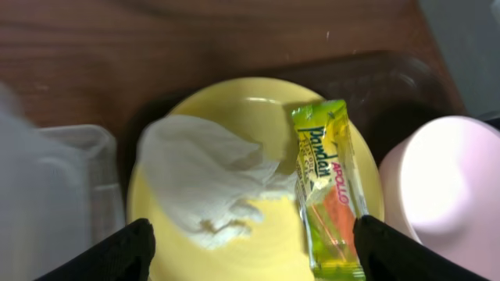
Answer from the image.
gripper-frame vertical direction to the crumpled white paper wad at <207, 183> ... down
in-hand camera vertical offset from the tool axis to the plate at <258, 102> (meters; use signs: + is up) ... 0.007
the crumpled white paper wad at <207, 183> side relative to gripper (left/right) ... left
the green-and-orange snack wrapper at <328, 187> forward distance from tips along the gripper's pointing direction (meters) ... 0.091
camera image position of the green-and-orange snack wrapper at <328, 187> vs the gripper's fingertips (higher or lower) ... higher
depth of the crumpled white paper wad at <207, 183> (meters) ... 0.180
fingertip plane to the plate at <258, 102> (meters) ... 0.137
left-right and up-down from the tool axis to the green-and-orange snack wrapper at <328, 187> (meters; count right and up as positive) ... (0.060, -0.047)
